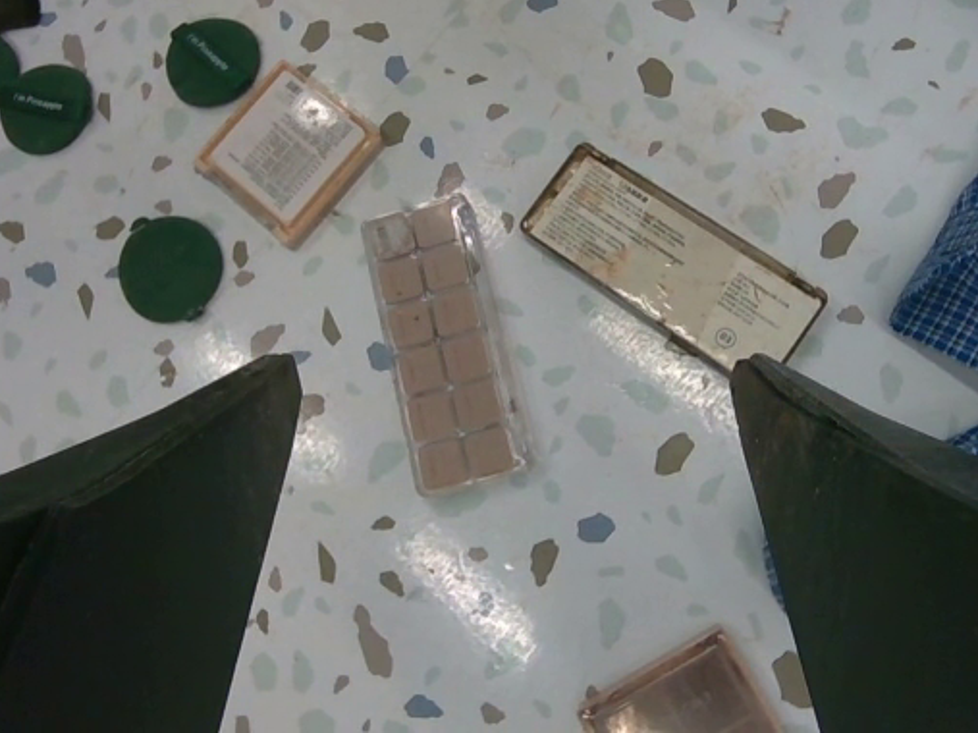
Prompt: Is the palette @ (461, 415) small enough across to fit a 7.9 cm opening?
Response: yes

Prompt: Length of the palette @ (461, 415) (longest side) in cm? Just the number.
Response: 12.5

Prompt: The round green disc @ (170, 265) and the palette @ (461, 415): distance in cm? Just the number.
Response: 16.6

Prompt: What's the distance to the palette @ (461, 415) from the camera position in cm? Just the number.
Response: 33.0

